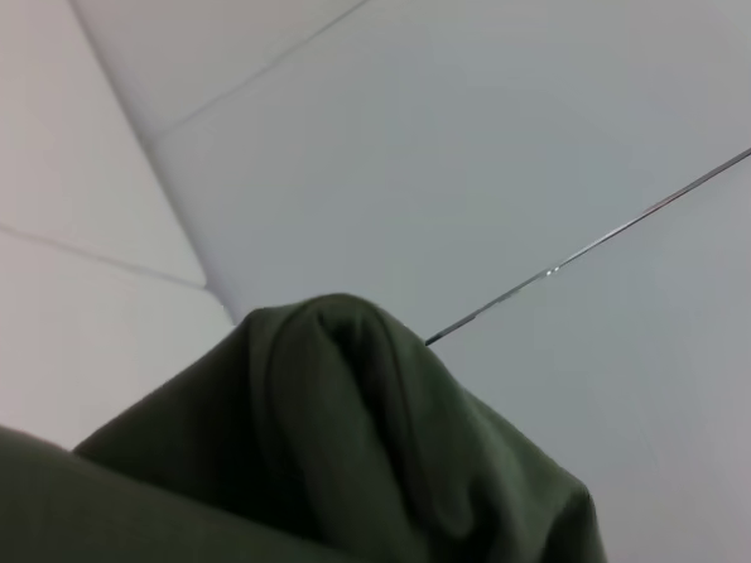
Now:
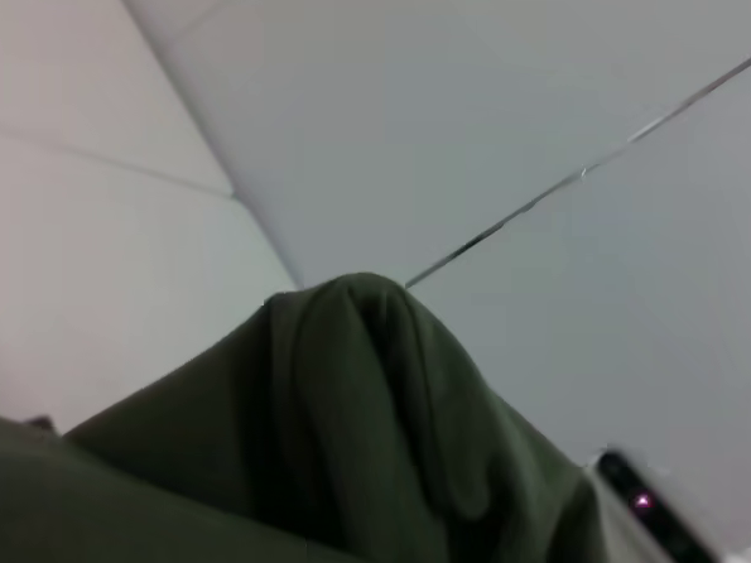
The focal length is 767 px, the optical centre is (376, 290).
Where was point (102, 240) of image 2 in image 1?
[79, 333]
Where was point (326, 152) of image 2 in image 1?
[293, 252]
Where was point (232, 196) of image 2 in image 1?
[205, 287]
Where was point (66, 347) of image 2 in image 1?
[40, 435]
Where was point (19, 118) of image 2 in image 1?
[12, 219]
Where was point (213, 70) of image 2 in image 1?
[193, 171]
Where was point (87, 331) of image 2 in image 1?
[60, 420]
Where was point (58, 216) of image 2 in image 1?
[41, 311]
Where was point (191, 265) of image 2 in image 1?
[159, 356]
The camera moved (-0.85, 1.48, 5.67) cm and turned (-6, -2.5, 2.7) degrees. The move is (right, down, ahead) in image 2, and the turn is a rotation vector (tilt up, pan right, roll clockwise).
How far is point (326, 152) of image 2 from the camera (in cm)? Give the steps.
Match in image 1: (293, 252)
Lens distortion: small
Corrected for the turn = (293, 252) rotated by (6, 2.5, -2.7) degrees = (322, 174)
Parallax in y = 174 - 152 = 22 px
Pixels from centre = 174 - 290 = -116 px
Depth = (focal length · move down - pixels from centre · move ahead) / parallax = (767 · 1.48 - (-116) · 5.67) / 22 = (1135.16 - (-657.72)) / 22 = 1792.88 / 22 = 81.5 cm
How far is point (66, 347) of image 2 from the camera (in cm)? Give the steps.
Match in image 1: (40, 435)
Lens distortion: small
Corrected for the turn = (40, 435) rotated by (6, 2.5, -2.7) degrees = (89, 366)
Parallax in x = 89 - 66 = 23 px
Pixels from centre = 89 - 376 = -287 px
Depth = (focal length · move right - pixels from centre · move ahead) / parallax = (767 · (-0.85) - (-287) · 5.67) / 23 = (-651.95 - (-1627.29)) / 23 = 975.34 / 23 = 42.4 cm
